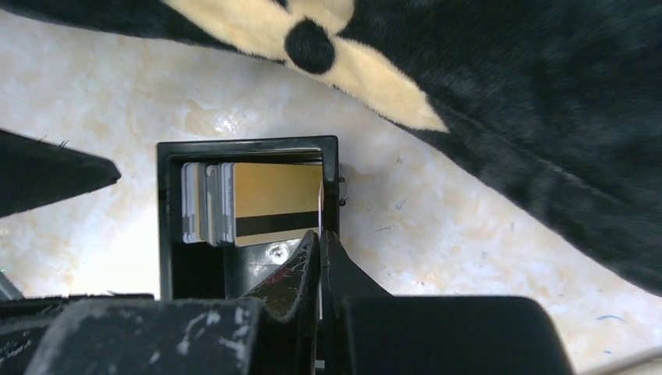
How far is the spot at (540, 212) from where the picture was taken?
(A) 106 mm (B) 65 mm (C) 173 mm (D) 281 mm
C
How far is the spot at (452, 151) from where the picture was taken?
(A) 184 mm (B) 393 mm
A
How far is the spot at (594, 337) from where the picture was taken?
(A) 576 mm (B) 267 mm
B
